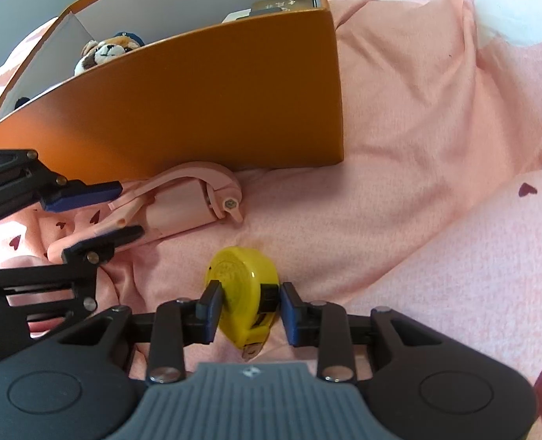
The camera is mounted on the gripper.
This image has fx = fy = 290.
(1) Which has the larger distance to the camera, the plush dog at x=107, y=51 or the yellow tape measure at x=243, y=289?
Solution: plush dog
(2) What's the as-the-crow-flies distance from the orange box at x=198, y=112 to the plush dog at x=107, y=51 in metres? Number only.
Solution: 0.138
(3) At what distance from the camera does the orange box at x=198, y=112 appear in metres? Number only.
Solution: 0.146
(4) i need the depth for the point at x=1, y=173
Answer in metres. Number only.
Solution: 0.114
